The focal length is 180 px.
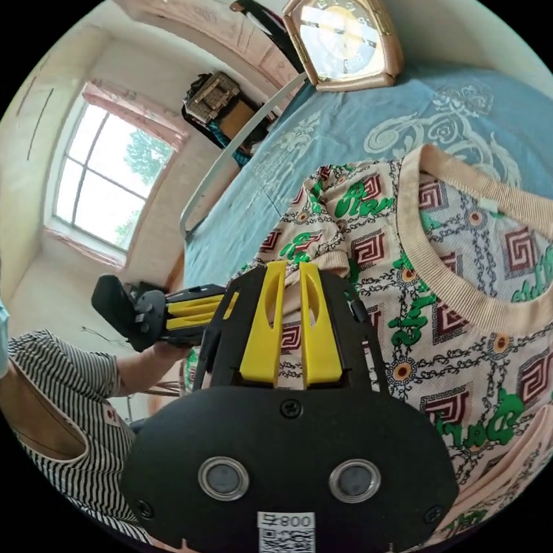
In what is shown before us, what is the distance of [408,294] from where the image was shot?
14.7 cm

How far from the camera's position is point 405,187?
0.171 m

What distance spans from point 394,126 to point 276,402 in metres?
0.395

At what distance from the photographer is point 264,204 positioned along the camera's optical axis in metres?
0.436

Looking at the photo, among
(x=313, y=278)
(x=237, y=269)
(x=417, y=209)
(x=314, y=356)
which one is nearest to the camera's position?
(x=314, y=356)

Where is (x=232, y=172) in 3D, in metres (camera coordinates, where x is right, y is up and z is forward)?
(-0.776, 1.715, 2.712)

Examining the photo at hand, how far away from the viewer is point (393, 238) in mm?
174

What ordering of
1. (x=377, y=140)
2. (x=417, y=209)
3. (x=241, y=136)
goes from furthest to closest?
(x=241, y=136)
(x=377, y=140)
(x=417, y=209)

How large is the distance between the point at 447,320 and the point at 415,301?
0.037 meters

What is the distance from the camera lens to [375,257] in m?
0.187

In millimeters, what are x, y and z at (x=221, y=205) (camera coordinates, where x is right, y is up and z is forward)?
(-236, 296, 717)

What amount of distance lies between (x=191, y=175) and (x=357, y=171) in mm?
3185

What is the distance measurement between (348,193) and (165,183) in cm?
333.6

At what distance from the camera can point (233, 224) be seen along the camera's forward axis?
1.765 feet

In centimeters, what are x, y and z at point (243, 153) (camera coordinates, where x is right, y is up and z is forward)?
(-45.6, 157.9, 201.9)

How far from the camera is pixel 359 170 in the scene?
23.1cm

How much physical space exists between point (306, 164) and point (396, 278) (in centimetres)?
33.2

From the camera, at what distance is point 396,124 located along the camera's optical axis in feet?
0.665

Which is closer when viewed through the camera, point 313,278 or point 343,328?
point 343,328

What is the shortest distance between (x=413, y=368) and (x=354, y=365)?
4.92 inches

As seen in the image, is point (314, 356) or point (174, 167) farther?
point (174, 167)

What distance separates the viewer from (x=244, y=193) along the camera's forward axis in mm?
571

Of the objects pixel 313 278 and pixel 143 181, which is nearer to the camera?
pixel 313 278
